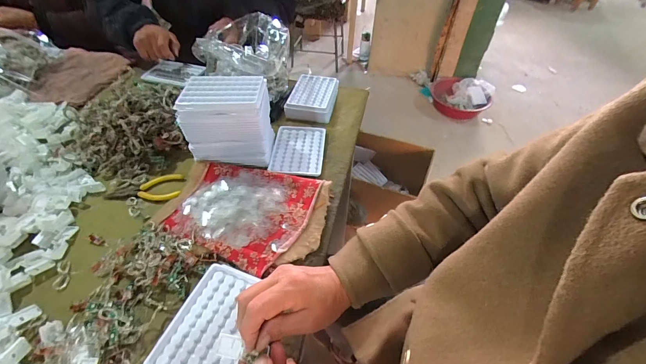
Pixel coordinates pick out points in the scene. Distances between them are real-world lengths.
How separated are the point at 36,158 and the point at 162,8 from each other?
62.7cm

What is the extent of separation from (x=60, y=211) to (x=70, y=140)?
0.170 metres

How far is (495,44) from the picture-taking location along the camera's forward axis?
2119 millimetres

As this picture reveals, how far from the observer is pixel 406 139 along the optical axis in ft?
5.927

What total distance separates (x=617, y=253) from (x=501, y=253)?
0.297 ft

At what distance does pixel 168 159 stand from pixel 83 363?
1.049 ft

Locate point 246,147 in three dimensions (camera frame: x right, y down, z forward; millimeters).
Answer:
(-130, -58, 503)

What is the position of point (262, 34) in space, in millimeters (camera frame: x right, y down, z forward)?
(-130, -318, 640)

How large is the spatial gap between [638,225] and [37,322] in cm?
55.5

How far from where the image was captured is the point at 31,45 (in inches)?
27.71

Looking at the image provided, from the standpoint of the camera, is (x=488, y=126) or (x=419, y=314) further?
(x=488, y=126)

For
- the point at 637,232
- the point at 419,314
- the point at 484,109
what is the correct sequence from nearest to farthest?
the point at 637,232, the point at 419,314, the point at 484,109

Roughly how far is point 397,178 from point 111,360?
1.163 m

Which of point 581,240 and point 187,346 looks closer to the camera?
point 581,240

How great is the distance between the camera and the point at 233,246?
41.4 centimetres

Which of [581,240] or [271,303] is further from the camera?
[271,303]

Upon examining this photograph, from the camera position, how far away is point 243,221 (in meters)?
0.440

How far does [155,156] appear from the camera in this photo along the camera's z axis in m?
0.541

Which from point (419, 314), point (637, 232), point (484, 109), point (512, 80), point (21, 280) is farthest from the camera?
point (512, 80)

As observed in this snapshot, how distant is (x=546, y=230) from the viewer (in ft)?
0.673

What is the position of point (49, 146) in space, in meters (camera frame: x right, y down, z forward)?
(-0.503, -0.064, 0.546)

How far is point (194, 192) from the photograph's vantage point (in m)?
0.469

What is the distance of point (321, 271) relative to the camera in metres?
0.319
